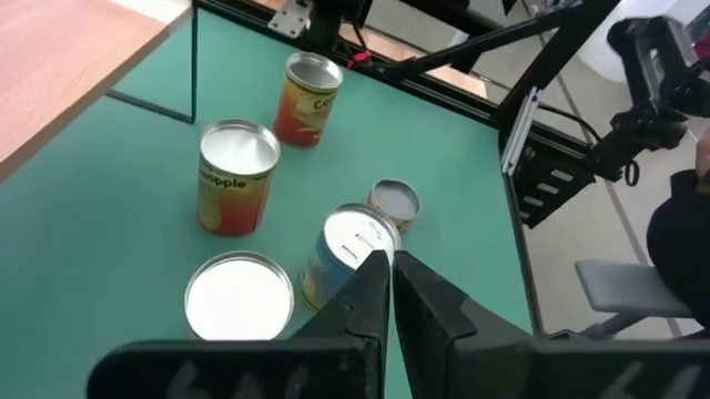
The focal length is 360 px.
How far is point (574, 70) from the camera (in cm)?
332.4
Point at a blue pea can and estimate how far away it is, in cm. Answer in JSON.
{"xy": [344, 249], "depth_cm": 28.4}
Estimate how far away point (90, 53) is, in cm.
24.5
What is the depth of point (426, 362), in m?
0.071
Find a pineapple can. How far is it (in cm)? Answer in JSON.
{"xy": [236, 177], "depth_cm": 29.0}
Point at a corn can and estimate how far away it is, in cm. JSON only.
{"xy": [306, 101], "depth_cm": 41.2}
